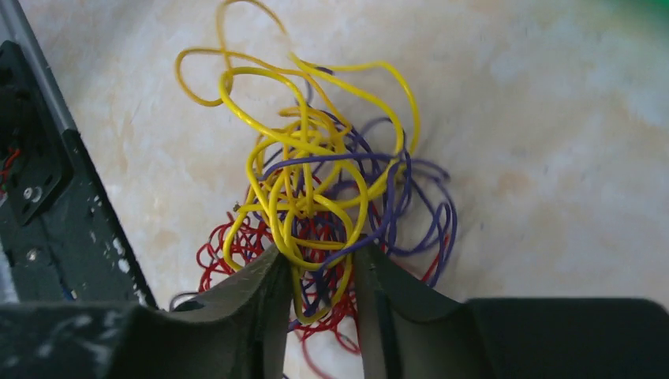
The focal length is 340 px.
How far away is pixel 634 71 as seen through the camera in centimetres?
13.8

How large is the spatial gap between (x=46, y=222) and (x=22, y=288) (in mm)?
57

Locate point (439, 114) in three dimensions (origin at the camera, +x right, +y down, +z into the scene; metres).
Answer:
(0.051, -0.038, 0.168)

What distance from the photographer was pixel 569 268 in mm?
138

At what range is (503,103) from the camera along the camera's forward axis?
0.515ft

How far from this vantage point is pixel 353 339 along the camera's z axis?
169mm

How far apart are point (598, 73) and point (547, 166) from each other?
0.145 feet

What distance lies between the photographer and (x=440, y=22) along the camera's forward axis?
17.4 centimetres

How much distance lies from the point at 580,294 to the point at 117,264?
11.01 inches

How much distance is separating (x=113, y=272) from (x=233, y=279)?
20.6 centimetres

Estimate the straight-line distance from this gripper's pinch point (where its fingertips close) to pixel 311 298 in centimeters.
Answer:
2.7

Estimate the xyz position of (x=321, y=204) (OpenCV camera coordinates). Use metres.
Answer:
(-0.005, 0.005, 0.140)

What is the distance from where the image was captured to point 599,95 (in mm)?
142

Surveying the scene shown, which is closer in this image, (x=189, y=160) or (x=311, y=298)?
(x=311, y=298)

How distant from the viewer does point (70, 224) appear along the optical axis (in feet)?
0.895

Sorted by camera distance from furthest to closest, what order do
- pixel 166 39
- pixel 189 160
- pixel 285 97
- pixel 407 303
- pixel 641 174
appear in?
pixel 166 39
pixel 189 160
pixel 285 97
pixel 641 174
pixel 407 303

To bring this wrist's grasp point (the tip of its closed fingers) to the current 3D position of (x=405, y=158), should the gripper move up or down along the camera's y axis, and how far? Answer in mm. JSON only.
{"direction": "up", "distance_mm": 37}

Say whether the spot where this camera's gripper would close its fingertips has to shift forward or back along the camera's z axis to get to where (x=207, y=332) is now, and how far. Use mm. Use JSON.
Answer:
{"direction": "back", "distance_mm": 104}

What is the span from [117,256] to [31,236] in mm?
104

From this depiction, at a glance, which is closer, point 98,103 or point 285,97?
point 285,97

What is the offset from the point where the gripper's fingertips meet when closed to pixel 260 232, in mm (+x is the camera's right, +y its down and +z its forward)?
(-32, -1, 17)

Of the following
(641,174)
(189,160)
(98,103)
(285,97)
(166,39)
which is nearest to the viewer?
(641,174)

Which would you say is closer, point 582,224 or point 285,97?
point 582,224

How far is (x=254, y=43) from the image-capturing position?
0.733 feet

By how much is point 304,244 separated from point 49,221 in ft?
0.894

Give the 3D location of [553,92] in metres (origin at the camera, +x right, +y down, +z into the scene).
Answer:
(0.097, -0.044, 0.149)

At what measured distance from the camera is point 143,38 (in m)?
0.272
